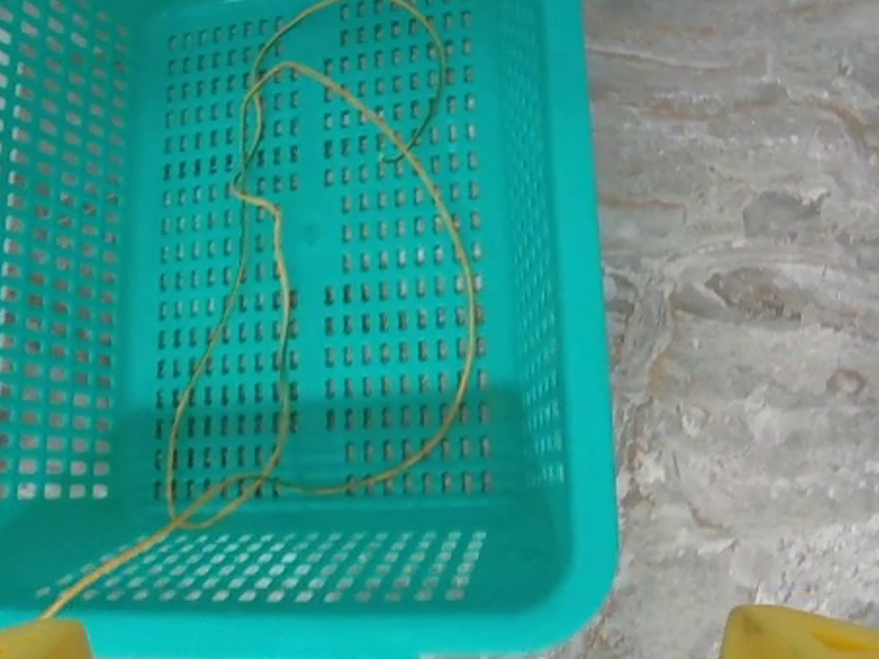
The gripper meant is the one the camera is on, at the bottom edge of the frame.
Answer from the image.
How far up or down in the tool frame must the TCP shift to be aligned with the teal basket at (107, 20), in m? up: 0.07 metres
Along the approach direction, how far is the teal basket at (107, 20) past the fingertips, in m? 0.36 metres
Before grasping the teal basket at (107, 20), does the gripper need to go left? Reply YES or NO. YES
